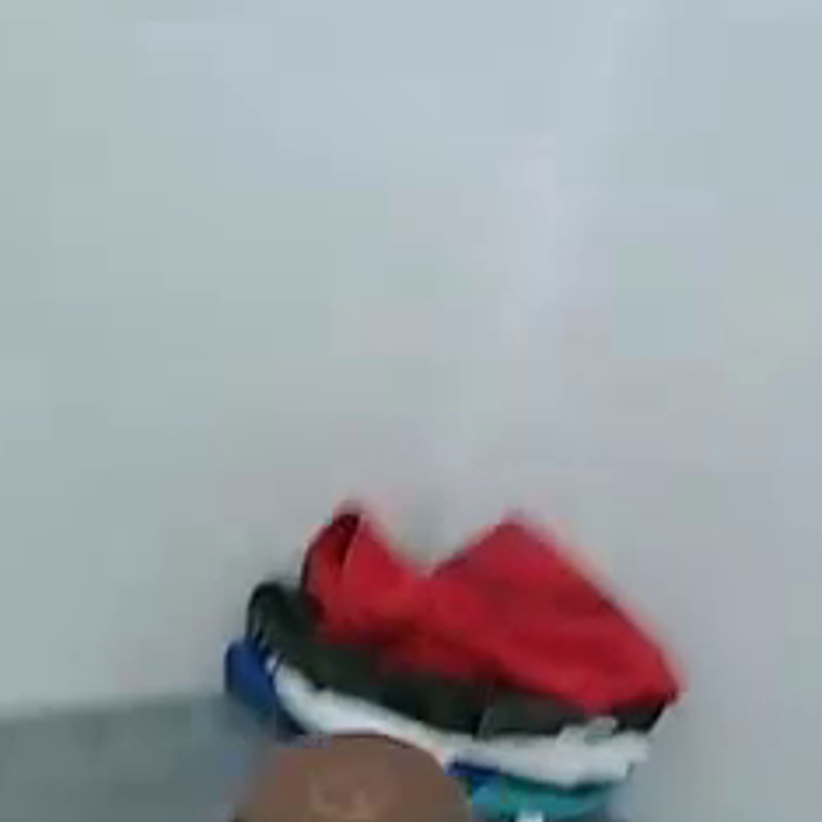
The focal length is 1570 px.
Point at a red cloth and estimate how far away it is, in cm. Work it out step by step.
Location: (508, 617)
Endpoints: (306, 557), (650, 638)
Size in the image = √((650 − 306)² + (638 − 557)²) = 353 px
Actual size ≈ 17.9 cm
Distance from the camera = focal length × actual size ÷ size in the image = 1570 × 17.9 ÷ 353 = 79.6 cm
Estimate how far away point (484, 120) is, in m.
0.754
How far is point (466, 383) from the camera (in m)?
0.836
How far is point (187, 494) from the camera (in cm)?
71.9
